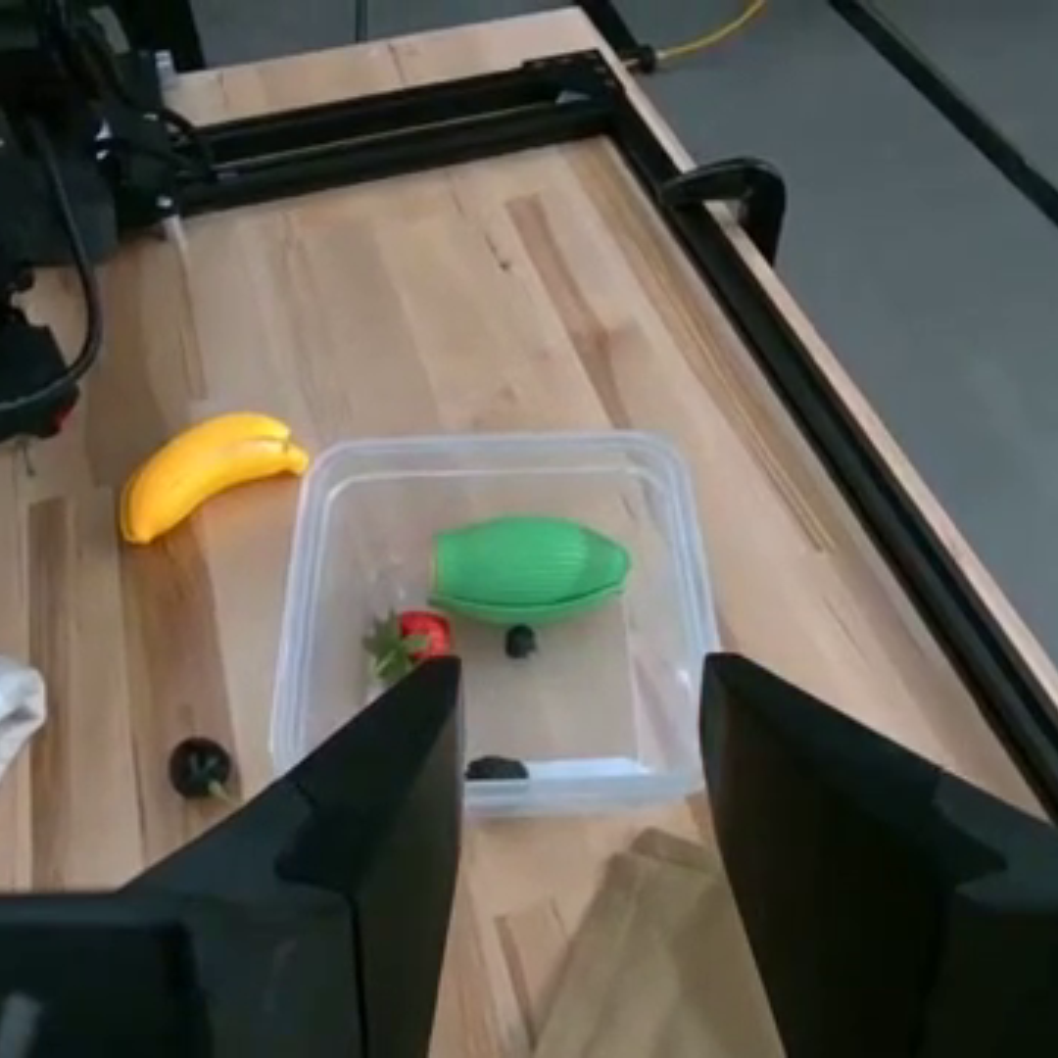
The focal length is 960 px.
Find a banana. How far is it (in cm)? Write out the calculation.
Location: (233, 451)
Edge pixels: (122, 506), (290, 429)
Size in the image = √((290 - 122)² + (506 - 429)²) = 185 px
True size ≈ 9.1 cm
Distance = focal length · true size / size in the image = 960 · 9.1 / 185 = 47.2 cm
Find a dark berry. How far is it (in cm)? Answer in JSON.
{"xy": [201, 768], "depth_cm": 39.5}
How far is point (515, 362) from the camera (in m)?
0.55
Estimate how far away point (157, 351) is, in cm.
56.1
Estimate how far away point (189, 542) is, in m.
0.48
